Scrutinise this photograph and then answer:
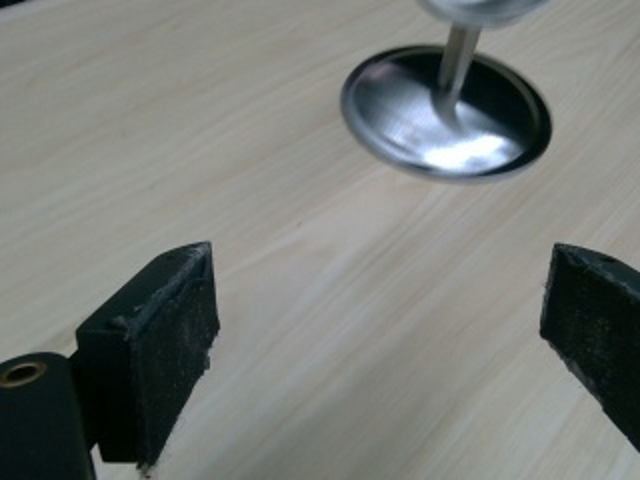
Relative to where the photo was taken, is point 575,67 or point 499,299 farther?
point 575,67

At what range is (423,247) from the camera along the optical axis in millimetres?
238

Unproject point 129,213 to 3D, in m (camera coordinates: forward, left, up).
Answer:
(0.250, 0.108, 0.015)

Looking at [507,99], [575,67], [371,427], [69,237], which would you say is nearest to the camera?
[371,427]

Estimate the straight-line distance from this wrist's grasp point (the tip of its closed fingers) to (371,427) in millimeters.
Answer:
104

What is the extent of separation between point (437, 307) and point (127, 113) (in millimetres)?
242

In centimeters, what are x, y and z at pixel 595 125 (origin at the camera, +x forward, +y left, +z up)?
(30.1, -19.9, 8.3)

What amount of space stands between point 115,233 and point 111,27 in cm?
22.4

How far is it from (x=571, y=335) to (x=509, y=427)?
12.3 centimetres

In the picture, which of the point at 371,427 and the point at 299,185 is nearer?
the point at 371,427

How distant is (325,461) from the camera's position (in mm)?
177

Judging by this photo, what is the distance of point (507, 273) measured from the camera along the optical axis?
0.751ft

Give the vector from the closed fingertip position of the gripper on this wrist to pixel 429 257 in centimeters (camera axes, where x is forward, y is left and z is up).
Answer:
(12.3, -4.4, -0.3)

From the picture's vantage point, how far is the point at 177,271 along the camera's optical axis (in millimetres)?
82

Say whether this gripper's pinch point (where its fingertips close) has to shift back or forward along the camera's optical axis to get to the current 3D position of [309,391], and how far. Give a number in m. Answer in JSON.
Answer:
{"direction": "forward", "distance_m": 0.081}

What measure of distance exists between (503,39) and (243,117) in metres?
0.24

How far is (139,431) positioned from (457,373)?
162 mm

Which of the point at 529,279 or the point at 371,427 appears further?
the point at 529,279

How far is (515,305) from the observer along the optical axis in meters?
0.22

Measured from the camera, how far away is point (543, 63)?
1.138 ft

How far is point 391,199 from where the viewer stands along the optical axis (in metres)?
0.26

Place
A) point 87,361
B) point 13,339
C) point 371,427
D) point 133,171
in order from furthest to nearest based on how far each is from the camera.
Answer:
point 133,171 → point 13,339 → point 371,427 → point 87,361

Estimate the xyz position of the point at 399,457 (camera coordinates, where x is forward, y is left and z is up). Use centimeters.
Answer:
(17.8, -3.3, -9.0)

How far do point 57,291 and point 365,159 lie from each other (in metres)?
0.19

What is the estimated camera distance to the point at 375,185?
263mm

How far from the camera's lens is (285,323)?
0.21 meters

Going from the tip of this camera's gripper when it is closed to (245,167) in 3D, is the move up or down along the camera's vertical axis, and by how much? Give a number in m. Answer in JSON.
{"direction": "up", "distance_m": 0.052}
